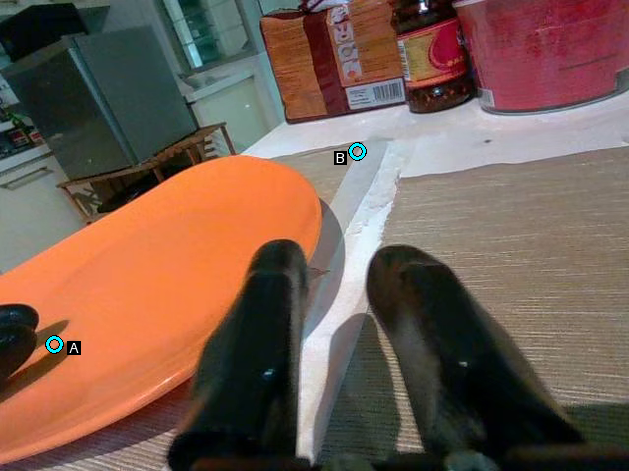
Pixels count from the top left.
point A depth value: 20 centimetres
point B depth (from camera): 32 centimetres
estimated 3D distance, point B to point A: 24 centimetres
